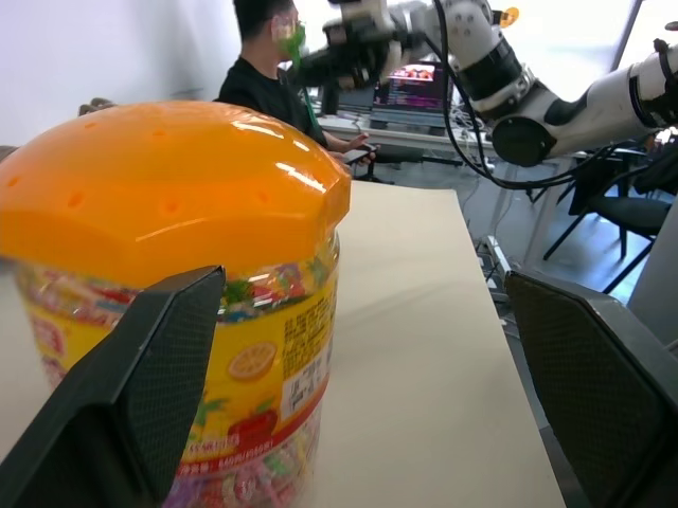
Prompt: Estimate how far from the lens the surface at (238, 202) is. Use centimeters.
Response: ~12.9 cm

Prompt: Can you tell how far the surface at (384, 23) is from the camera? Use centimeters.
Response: ~36.3 cm

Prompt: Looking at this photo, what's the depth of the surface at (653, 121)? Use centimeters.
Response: ~37.0 cm

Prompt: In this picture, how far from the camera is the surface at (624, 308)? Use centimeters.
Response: ~7.2 cm

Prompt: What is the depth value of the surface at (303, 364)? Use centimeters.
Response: ~17.3 cm

